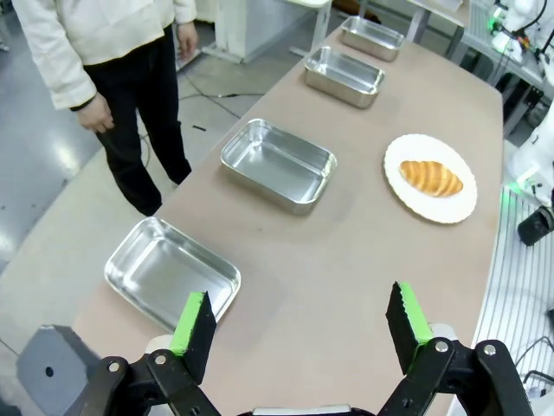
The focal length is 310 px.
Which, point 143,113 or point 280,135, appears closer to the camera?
point 280,135

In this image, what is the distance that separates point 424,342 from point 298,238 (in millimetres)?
427

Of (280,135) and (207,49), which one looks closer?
(280,135)

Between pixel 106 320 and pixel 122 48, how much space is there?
650 millimetres

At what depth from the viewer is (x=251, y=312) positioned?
45.5 cm

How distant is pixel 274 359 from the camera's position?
42.3 cm

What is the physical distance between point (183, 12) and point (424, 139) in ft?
2.591

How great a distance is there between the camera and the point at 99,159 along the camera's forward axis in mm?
1655

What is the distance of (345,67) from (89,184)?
4.979ft

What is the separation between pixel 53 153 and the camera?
165.4cm

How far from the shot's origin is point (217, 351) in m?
0.422

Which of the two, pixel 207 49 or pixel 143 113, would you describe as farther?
pixel 207 49

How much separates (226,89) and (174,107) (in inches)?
38.49

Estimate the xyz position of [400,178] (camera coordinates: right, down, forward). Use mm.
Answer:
(246, -69, 591)

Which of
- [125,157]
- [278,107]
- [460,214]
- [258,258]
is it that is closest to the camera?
[258,258]

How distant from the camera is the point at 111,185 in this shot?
1580 millimetres

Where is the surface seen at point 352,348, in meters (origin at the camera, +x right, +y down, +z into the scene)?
(0.115, 0.206, 0.437)

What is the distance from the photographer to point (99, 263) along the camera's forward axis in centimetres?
137.2

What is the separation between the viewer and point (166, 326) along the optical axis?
40.6 cm

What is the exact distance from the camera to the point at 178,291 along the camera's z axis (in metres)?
0.459

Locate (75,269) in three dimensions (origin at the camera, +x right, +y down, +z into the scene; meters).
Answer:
(-1.013, 0.288, 1.338)

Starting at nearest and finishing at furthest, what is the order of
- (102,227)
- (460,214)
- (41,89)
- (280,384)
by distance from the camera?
(280,384) → (460,214) → (102,227) → (41,89)

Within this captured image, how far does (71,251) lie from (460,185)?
1675 millimetres
